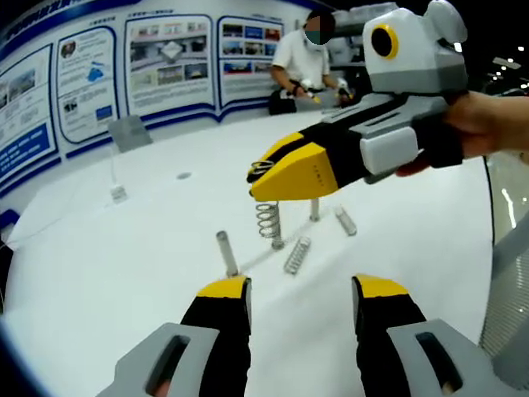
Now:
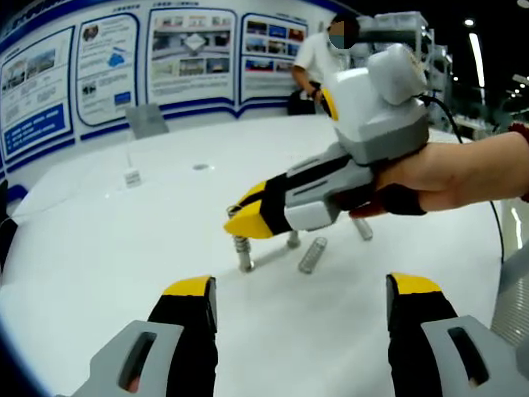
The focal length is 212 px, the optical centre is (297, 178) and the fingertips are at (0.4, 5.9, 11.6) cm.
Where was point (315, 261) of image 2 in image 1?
[300, 261]
